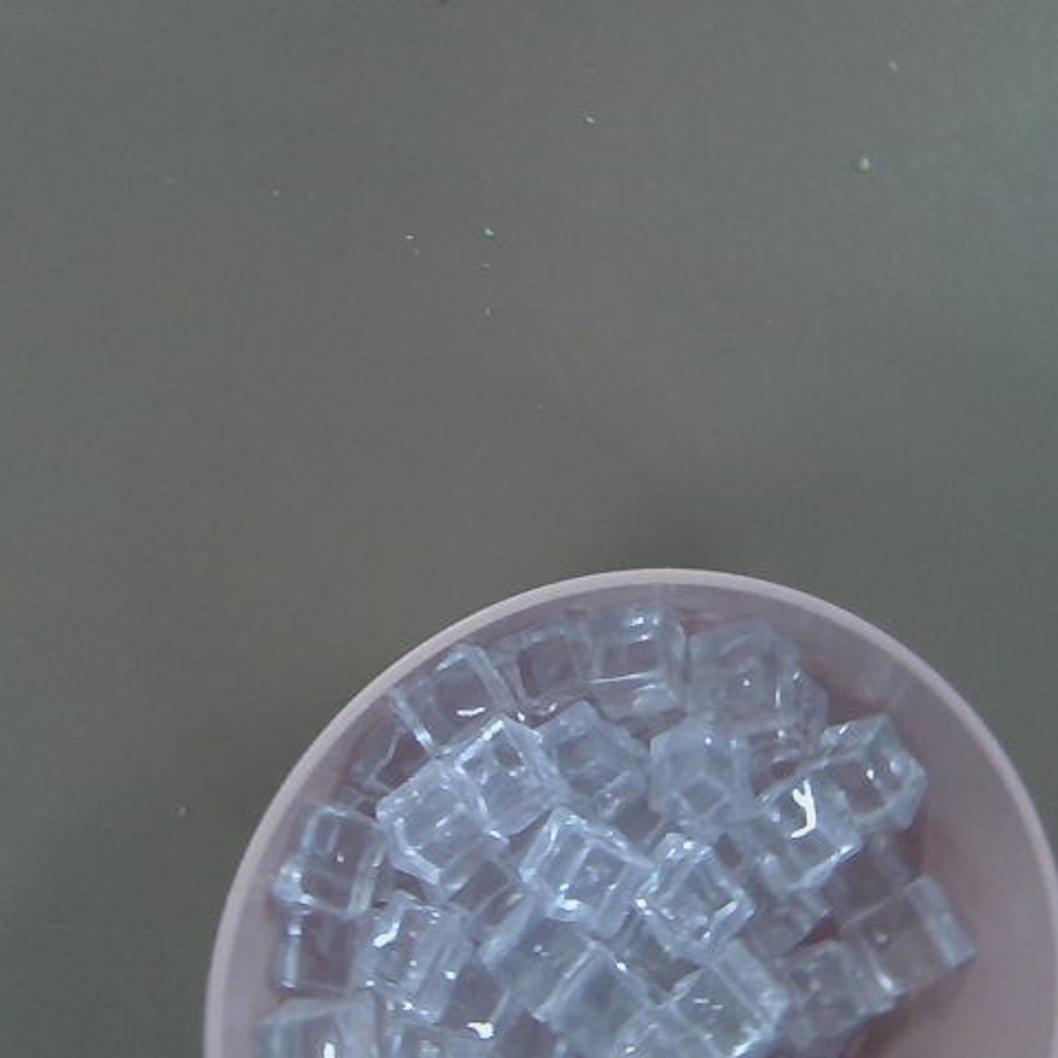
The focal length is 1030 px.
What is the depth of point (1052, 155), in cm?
34.5
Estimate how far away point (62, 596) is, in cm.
31.0
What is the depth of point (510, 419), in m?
0.326
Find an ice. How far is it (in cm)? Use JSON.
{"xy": [327, 871], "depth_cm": 25.0}
